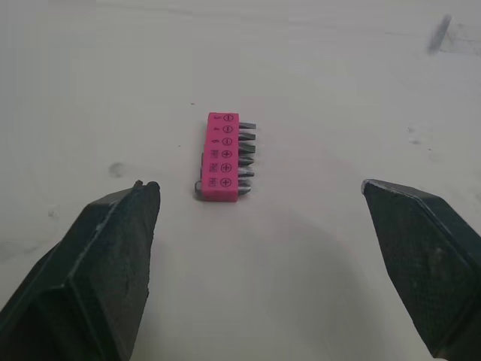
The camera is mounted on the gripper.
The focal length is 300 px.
Prompt: Exceeds 1.2 cm in width: the pink bit holder?
A. Yes
B. No
Response: A

Prompt: How far does the camera sit from the pink bit holder?
A. 8.3 cm
B. 13.6 cm
Response: B

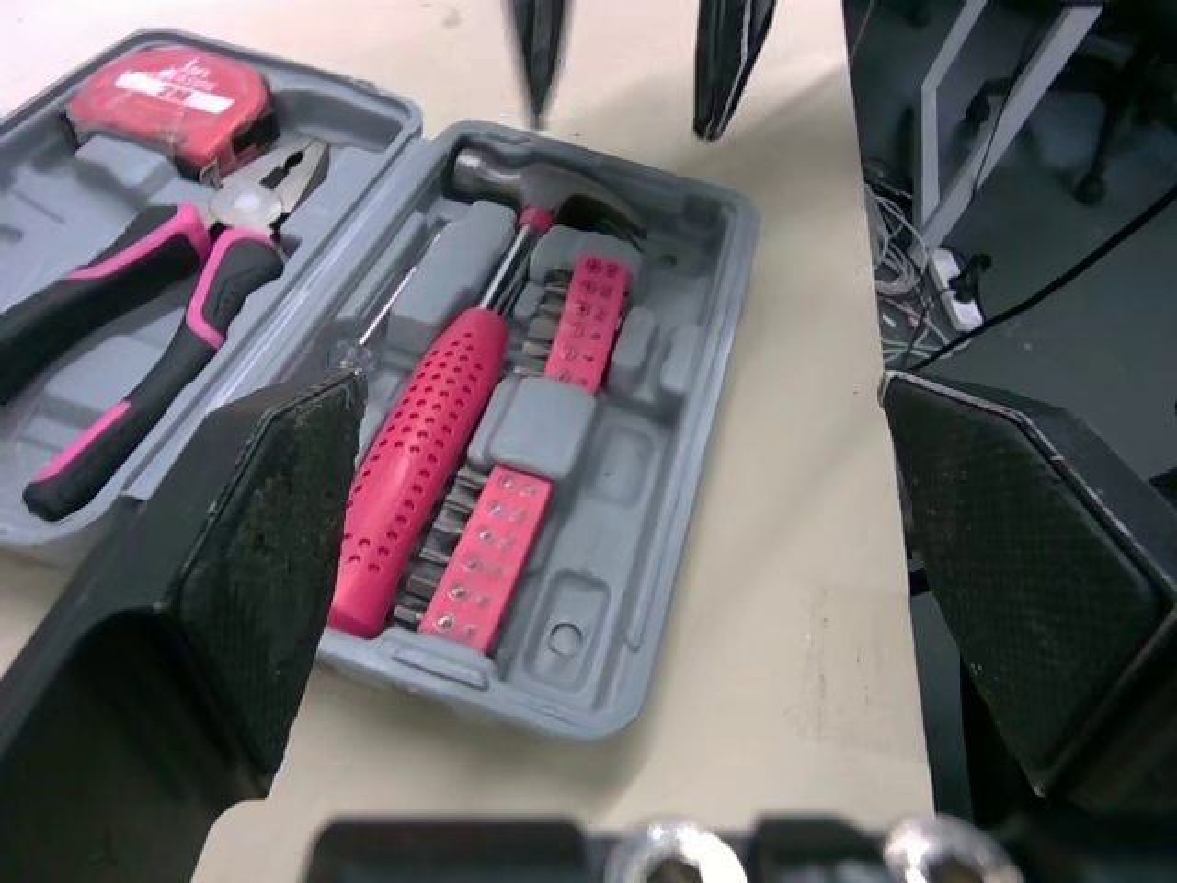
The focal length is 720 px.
Prompt: Exceeds 3.6 cm in width: the bit rack?
A. Yes
B. No
Response: B

Prompt: How far does the camera sit from the bit rack?
A. 17.0 cm
B. 36.0 cm
Response: A

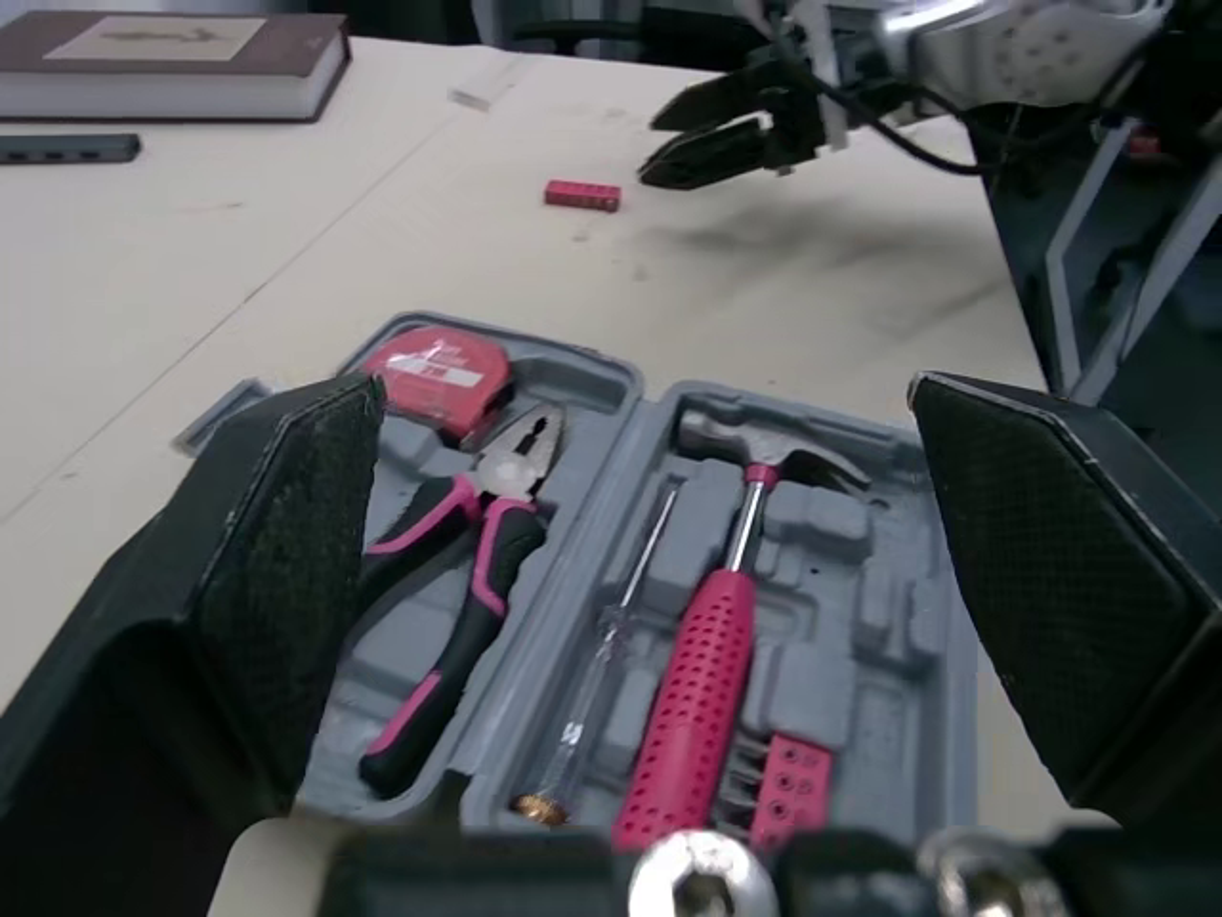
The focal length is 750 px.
Prompt: Exceeds 9.2 cm in width: the tape measure?
A. No
B. Yes
Response: A

Prompt: How far does the camera sit from the tape measure?
A. 54.4 cm
B. 16.3 cm
C. 29.7 cm
Response: C

